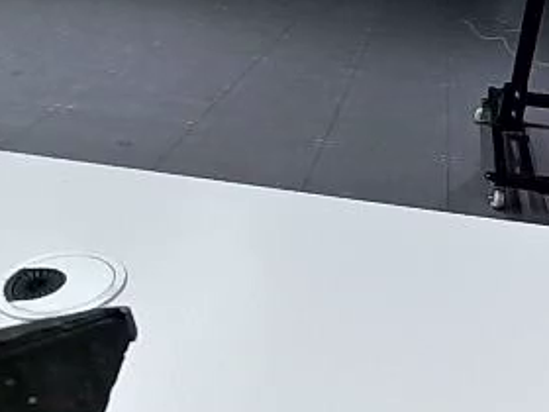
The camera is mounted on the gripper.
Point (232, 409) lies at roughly 25.7 centimeters from the camera.
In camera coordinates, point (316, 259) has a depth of 35.5 centimeters.
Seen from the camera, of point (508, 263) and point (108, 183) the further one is point (108, 183).
